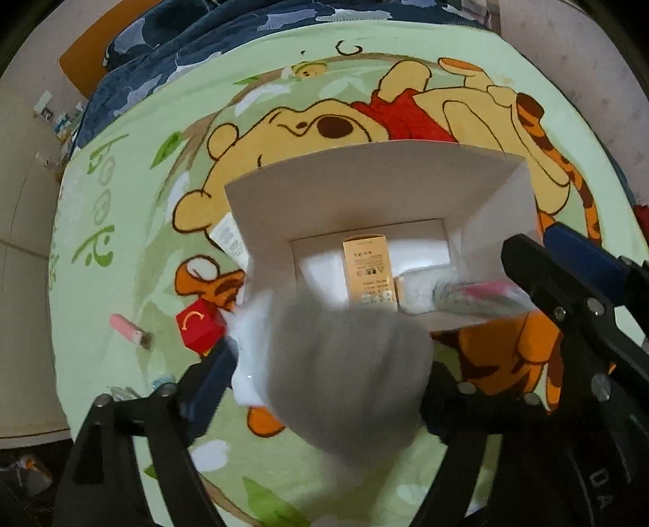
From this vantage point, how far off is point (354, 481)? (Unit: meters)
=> I'd say 0.234 m.
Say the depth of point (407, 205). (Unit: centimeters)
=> 22.6 cm from the camera.
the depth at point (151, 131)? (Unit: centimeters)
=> 42.4 cm from the camera.
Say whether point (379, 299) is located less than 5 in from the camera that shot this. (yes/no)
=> no
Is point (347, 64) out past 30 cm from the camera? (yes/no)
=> yes
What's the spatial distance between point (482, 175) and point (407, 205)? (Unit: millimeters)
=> It comes to 86 mm.
